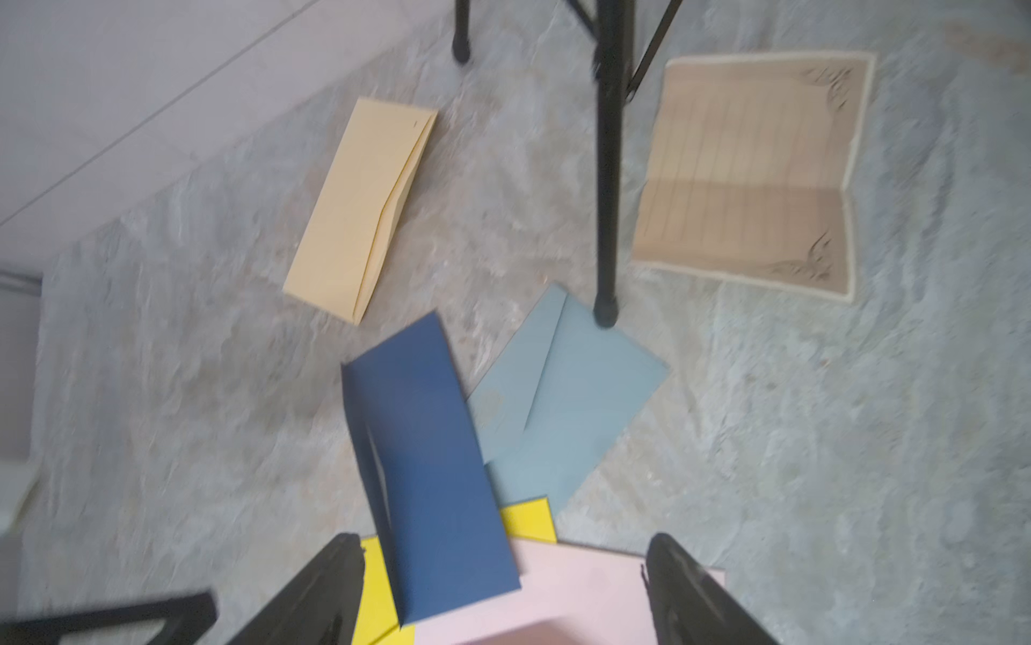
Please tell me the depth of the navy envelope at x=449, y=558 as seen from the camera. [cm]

It's roughly 29.7 centimeters from the lens.

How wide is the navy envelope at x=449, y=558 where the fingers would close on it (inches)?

That'd be about 4.3 inches.

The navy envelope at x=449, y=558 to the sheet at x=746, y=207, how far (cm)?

Just about 34.6 centimeters.

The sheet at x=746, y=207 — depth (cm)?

It's 27.0 centimeters away.

